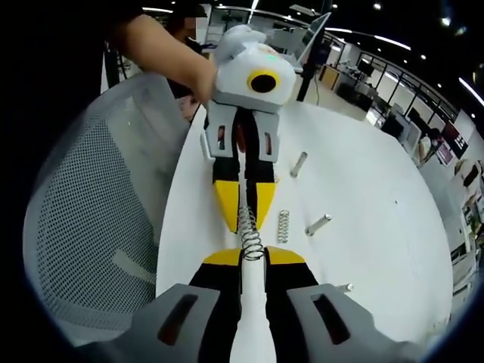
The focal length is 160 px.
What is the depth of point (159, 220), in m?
0.232
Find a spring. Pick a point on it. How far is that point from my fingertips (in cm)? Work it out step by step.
Where the fingertips would meet: at (253, 251), depth ≈ 12.5 cm
Spring: at (246, 215), depth ≈ 14.7 cm
Forward = object depth - fingertip depth = 14.7 - 12.5 = 2.2 cm
Right of the fingertips ≈ -0.7 cm
Down from the fingertips ≈ -2.8 cm
Straight-line distance = √(forward² + right² + down²) = √(2.2² + (-0.7)² + (-2.8)²) = 3.6 cm
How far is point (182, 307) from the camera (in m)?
0.043
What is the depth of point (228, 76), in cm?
11.6
